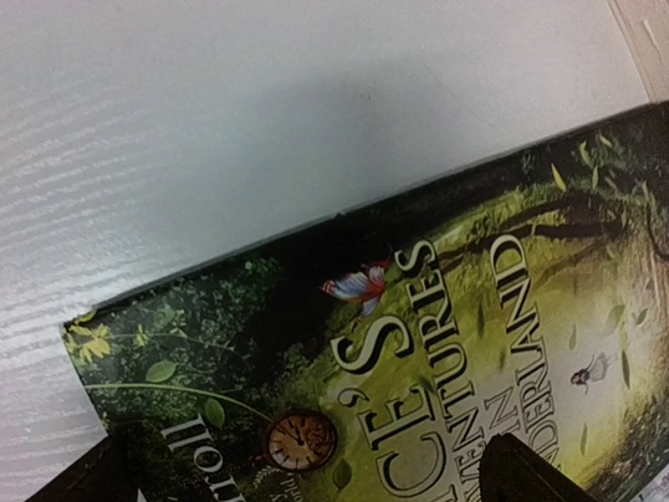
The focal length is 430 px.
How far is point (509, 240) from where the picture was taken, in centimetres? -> Approximately 9.8 cm.
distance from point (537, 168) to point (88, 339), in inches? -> Approximately 4.4 in.
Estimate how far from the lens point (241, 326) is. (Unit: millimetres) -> Approximately 85 mm.
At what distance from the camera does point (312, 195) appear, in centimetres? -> Approximately 10.3 cm.
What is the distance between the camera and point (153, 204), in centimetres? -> Approximately 9.4 cm.
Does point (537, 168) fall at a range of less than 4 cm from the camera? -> Nope.
